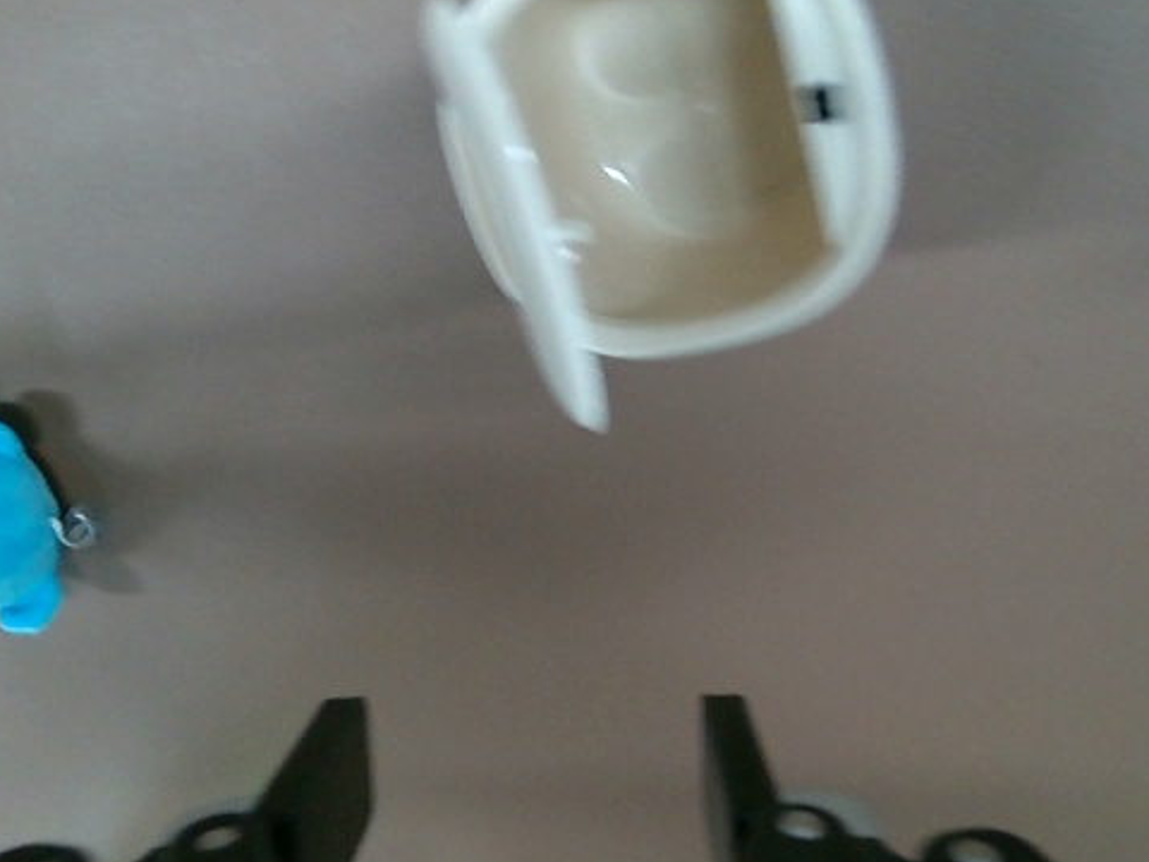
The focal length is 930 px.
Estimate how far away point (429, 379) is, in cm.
49.5
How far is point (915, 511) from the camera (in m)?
0.461
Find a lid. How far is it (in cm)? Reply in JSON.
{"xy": [501, 178], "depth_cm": 28.5}
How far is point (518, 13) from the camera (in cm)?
28.0
